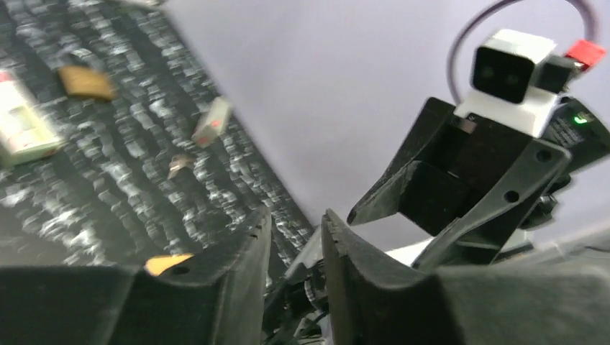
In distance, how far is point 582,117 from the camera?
0.25m

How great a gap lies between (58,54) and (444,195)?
1.977ft

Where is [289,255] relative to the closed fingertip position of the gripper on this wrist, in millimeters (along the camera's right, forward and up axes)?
(-19, 537, -159)

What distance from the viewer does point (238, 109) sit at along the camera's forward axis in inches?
33.03

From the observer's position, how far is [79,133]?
45.4 centimetres

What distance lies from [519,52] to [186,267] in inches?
9.52

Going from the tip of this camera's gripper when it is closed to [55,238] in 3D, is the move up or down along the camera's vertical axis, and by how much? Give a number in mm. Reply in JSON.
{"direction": "down", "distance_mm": 56}

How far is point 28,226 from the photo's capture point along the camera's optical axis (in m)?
0.35

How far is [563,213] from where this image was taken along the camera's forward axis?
64.8 cm

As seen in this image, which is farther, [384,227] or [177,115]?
[384,227]

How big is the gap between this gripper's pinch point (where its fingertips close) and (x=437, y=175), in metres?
0.15

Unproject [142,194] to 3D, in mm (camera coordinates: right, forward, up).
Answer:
(-245, 483, -29)

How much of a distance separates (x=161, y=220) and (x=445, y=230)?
1.386ft

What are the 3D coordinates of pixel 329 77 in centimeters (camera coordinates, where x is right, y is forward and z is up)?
(7.1, 73.7, 23.3)

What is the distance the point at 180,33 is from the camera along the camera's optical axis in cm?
82.3

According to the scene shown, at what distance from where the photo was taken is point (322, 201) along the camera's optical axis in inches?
33.00

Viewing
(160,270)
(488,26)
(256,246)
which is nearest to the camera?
(256,246)

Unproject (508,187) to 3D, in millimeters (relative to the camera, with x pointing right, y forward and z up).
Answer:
(136, 200, -8)

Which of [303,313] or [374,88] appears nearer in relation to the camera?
[303,313]

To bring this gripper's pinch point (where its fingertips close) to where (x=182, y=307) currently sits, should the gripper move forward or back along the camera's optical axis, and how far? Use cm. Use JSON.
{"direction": "back", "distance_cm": 10.6}

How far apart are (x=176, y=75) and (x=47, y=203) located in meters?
0.43

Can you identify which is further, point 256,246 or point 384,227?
point 384,227

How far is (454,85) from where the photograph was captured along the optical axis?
64.7 cm

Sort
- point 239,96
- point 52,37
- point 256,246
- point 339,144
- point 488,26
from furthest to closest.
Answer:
point 239,96 > point 339,144 > point 488,26 > point 52,37 > point 256,246

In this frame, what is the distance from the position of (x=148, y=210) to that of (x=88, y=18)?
414 millimetres

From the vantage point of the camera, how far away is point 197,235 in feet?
1.72

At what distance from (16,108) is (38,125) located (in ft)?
0.09
